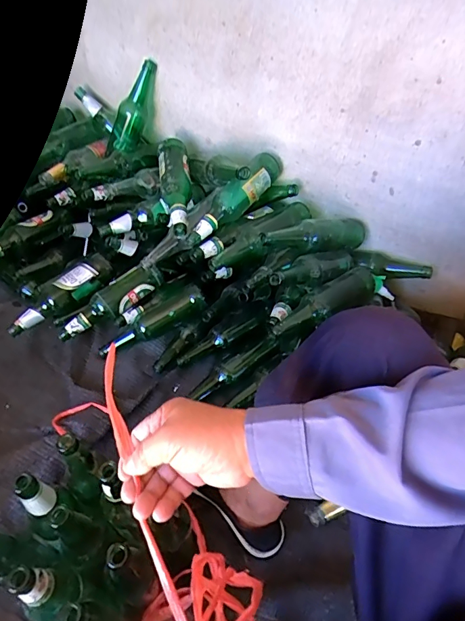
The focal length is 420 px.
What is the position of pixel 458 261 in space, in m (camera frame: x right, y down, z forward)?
(0.451, -0.099, 0.841)

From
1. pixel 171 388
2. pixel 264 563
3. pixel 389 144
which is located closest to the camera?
pixel 264 563

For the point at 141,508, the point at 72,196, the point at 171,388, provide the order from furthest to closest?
1. the point at 72,196
2. the point at 171,388
3. the point at 141,508

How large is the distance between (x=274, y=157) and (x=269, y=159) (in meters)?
0.02

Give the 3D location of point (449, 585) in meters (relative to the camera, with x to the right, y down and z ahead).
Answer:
(0.185, 0.235, 0.360)

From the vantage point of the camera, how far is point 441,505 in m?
0.33

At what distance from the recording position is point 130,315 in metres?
0.93

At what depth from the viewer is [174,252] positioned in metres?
0.92

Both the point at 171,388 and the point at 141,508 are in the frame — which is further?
the point at 171,388

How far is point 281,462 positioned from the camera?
1.139ft

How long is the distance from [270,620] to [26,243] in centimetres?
91.3

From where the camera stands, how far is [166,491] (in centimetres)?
39.4

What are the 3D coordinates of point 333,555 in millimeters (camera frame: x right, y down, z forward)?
(166, 404, 696)

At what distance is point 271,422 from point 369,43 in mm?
658

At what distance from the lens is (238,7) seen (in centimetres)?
74.9

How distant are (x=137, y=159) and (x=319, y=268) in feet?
1.86

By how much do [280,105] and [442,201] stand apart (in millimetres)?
361

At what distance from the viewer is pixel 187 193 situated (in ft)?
2.98

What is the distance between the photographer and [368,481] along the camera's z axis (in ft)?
1.09

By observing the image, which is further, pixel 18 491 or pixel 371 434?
pixel 18 491

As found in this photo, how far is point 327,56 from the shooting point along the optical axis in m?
0.73

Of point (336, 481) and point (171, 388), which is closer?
point (336, 481)

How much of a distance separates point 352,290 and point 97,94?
80.4 cm
